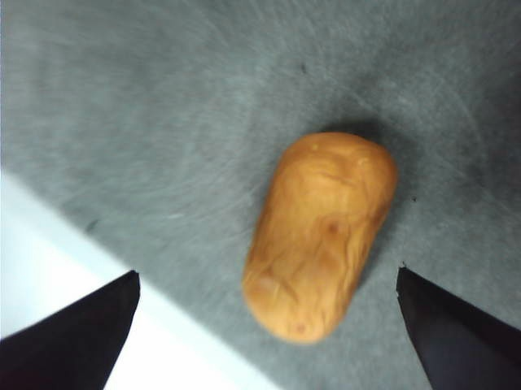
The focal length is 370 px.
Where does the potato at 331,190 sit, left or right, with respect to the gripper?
Right.
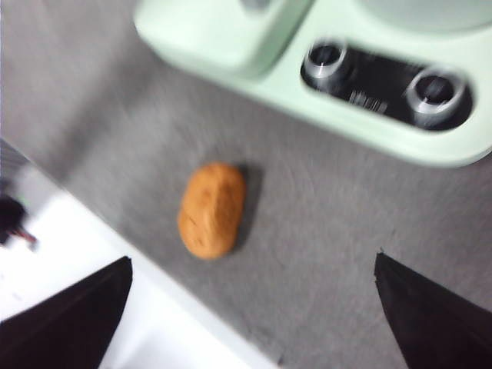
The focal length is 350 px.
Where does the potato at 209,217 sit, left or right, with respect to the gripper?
Left.
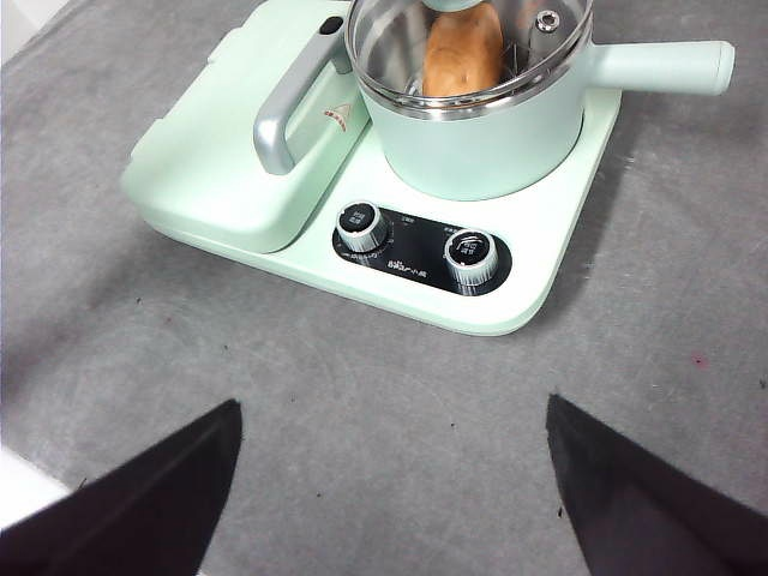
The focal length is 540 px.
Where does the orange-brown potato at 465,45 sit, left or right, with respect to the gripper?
Right.
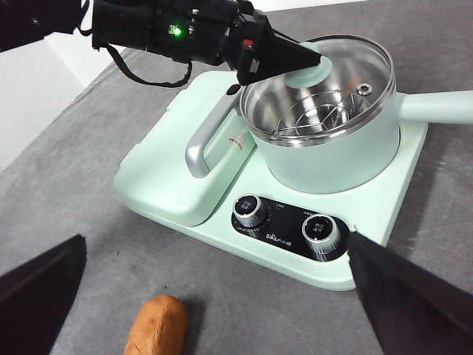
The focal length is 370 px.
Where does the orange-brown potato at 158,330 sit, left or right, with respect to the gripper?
Left.
